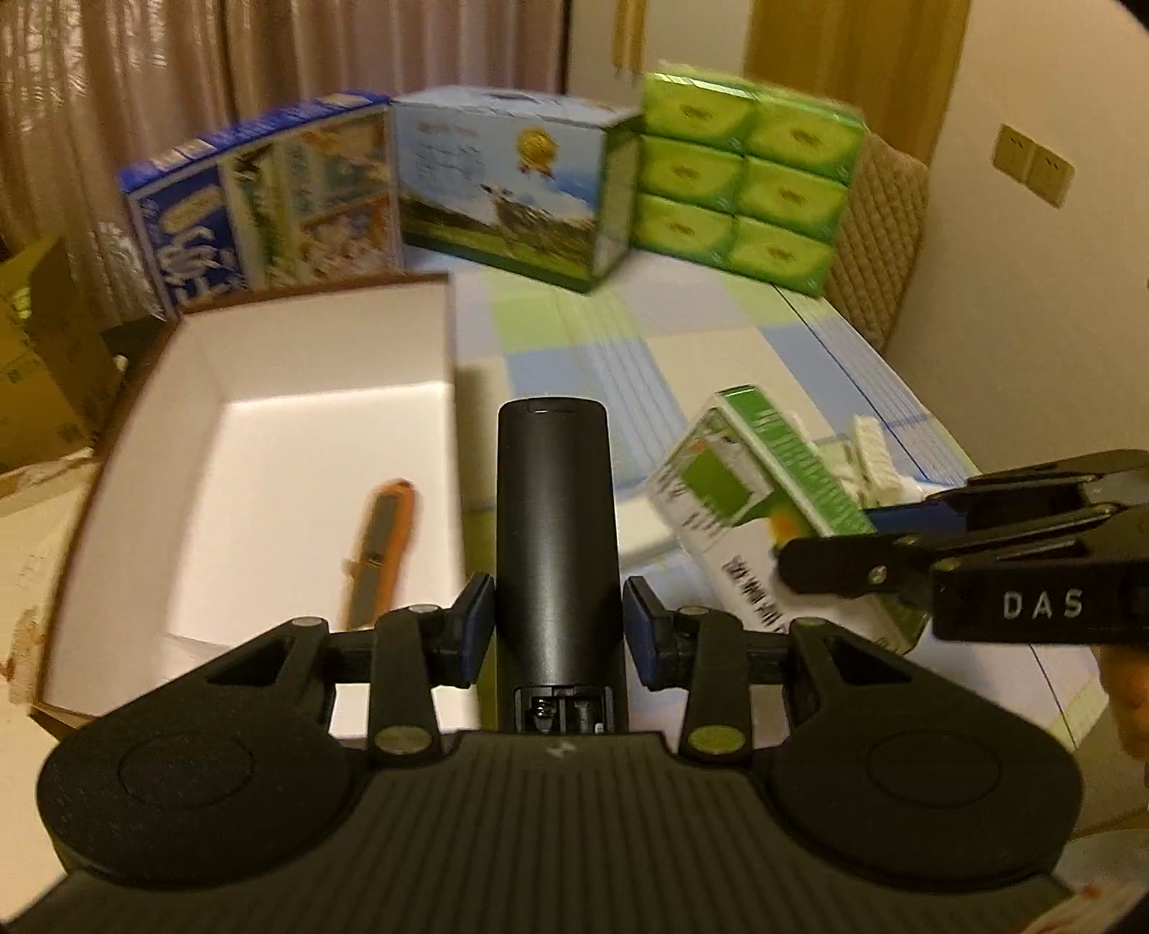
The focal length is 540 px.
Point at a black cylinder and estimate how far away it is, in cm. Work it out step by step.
Location: (555, 518)
Edge pixels: (497, 569), (618, 562)
Span in the image = sqrt((618 - 497)^2 + (569 - 562)^2) = 121 px
Physical span ≈ 3.6 cm
Distance = focal length * physical span / span in the image = 540 * 3.6 / 121 = 16.1 cm
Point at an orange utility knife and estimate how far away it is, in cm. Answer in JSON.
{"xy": [381, 550], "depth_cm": 34.6}
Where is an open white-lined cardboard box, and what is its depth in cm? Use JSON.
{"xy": [130, 460], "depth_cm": 28.9}
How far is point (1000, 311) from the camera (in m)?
0.73
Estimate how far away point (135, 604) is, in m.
0.27
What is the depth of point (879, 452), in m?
0.41
